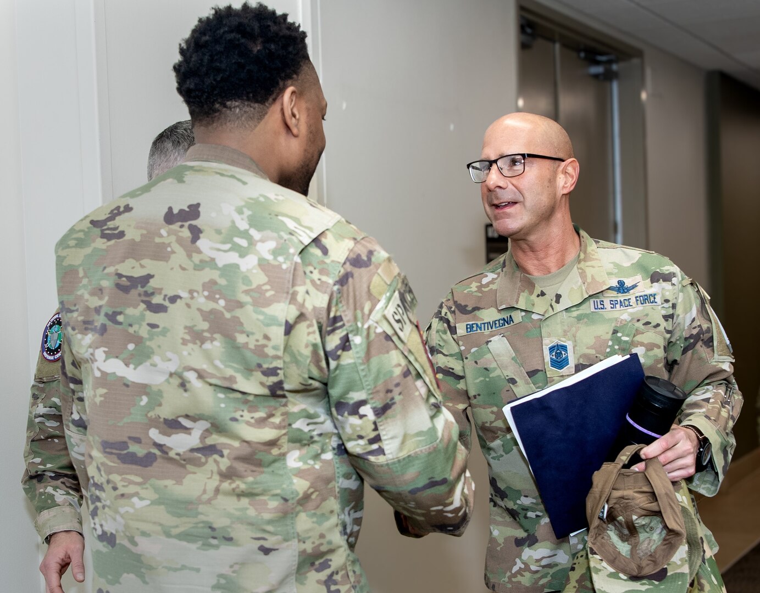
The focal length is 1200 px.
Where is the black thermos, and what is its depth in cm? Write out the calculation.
Location: (648, 415)
Edge pixels: (613, 460), (672, 384)
Size in pixels = sqrt((672 - 613)^2 + (460 - 384)^2) = 96 px
Physical size: about 15.7 cm
Distance from the camera = focal length * physical size / size in pixels = 1200 * 15.7 / 96 = 196.2 cm
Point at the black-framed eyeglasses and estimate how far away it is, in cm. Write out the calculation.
Location: (504, 166)
Edge pixels: (467, 170), (565, 158)
Size in pixels = sqrt((565 - 467)^2 + (170 - 158)^2) = 99 px
Physical size: about 18.0 cm
Distance from the camera = focal length * physical size / size in pixels = 1200 * 18.0 / 99 = 218.2 cm
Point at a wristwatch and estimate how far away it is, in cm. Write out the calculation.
Location: (700, 448)
Edge pixels: (694, 426), (706, 468)
Size in pixels = sqrt((706 - 694)^2 + (468 - 426)^2) = 44 px
Physical size: about 7.2 cm
Distance from the camera = focal length * physical size / size in pixels = 1200 * 7.2 / 44 = 196.4 cm
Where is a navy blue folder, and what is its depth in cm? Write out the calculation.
Location: (573, 434)
Edge pixels: (554, 533), (615, 355)
Size in pixels = sqrt((615 - 554)^2 + (533 - 355)^2) = 188 px
Physical size: about 31.7 cm
Distance from the camera = focal length * physical size / size in pixels = 1200 * 31.7 / 188 = 202.3 cm
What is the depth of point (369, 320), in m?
1.598
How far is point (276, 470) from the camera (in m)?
1.601
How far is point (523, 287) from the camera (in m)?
2.232
